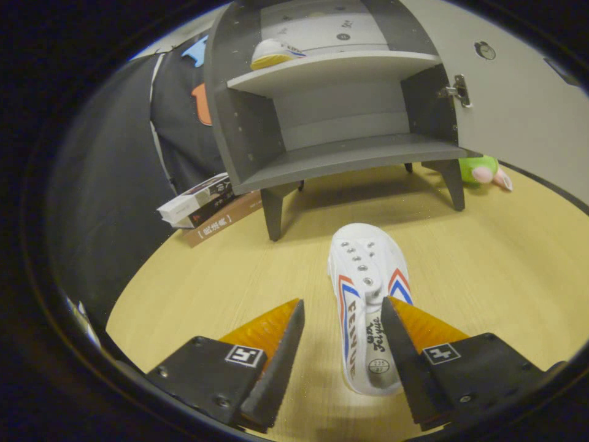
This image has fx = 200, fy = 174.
Input: Depth to point (x=228, y=274), please. Tell me briefly.
Output: Depth: 321 mm.
Input: Is point (x=351, y=119) or is point (x=202, y=164) the farther one from the camera? Tell me briefly.
Output: Point (x=202, y=164) is the more distant one.
Input: Which sits in front relative to the camera, point (x=197, y=174) or point (x=343, y=120)? Tell me briefly.
Output: Point (x=343, y=120) is closer to the camera.
